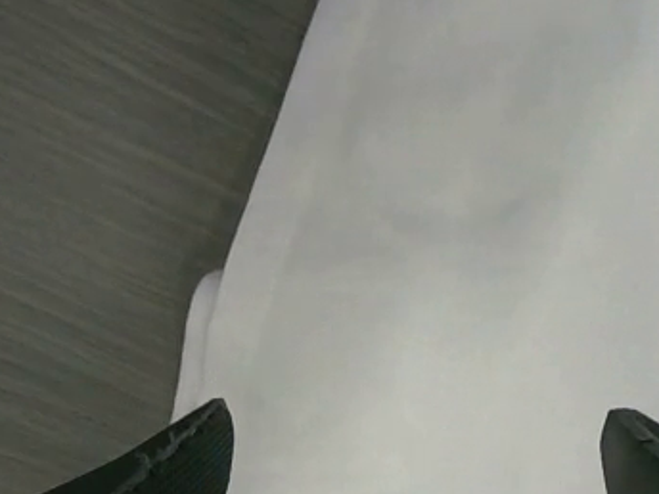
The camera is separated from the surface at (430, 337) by thirty-one centimetres.
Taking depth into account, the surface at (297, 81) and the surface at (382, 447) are fifteen centimetres apart.
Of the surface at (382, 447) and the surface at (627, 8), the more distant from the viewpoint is the surface at (382, 447).
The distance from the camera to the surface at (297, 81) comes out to twenty-nine centimetres.
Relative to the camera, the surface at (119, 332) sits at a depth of thirty-two centimetres.
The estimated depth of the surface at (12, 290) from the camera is thirty-three centimetres.
